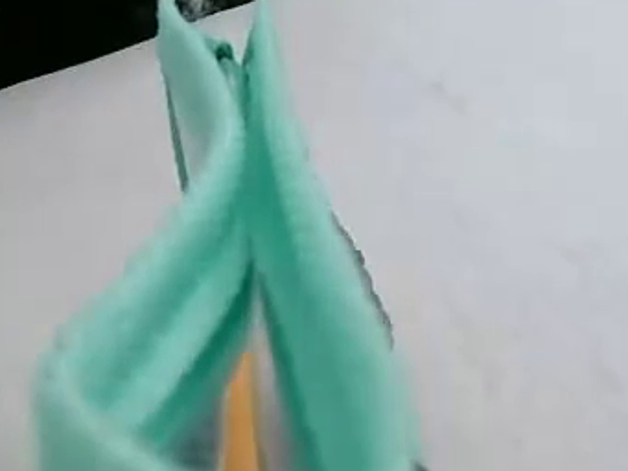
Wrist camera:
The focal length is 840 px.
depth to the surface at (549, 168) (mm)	383
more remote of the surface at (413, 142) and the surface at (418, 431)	surface at (413, 142)
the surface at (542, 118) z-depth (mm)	395
